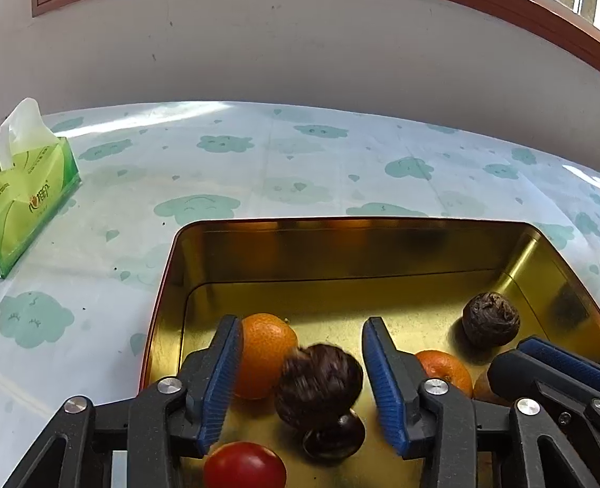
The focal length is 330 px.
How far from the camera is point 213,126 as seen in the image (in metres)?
0.376

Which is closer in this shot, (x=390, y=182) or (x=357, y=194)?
(x=357, y=194)

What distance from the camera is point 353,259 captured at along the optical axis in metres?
0.190

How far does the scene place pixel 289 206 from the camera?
0.858ft

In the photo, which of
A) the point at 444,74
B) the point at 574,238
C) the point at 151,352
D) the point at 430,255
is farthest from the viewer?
the point at 444,74

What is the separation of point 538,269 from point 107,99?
751 millimetres

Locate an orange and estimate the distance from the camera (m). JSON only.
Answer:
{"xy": [265, 352], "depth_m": 0.129}

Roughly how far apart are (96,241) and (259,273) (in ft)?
0.436

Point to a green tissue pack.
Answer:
[9, 193]

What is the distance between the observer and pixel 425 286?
0.670 feet

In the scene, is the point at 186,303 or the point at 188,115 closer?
the point at 186,303

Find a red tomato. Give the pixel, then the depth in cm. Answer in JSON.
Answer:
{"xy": [244, 476], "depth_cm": 9.2}

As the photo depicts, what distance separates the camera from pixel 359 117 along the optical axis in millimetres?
442

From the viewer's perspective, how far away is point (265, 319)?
0.462 feet

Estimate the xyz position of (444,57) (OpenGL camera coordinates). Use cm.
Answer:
(26.0, 33.3, -47.1)

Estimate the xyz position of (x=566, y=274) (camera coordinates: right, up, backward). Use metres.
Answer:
(0.171, -0.020, -0.156)

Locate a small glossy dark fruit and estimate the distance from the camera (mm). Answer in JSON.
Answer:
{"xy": [334, 436], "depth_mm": 112}

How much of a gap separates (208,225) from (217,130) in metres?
0.248

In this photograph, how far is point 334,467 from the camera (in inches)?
4.66

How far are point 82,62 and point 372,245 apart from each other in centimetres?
69.8

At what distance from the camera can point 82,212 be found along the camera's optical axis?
23.4 cm

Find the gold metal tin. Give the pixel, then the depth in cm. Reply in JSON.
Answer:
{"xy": [353, 246], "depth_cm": 18.3}
